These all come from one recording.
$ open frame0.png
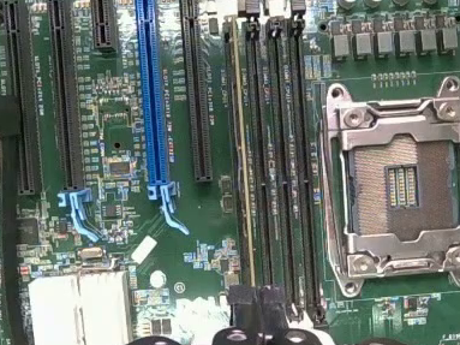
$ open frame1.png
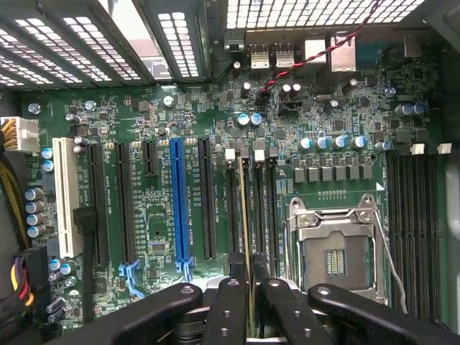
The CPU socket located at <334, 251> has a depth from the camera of twenty-two centimetres.
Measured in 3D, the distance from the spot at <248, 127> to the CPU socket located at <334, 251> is twelve centimetres.
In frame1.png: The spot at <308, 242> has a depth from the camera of twenty-two centimetres.
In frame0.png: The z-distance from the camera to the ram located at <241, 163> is twenty-three centimetres.
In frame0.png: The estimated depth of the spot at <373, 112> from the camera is twenty-two centimetres.
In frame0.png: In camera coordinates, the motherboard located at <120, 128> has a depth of twenty-three centimetres.
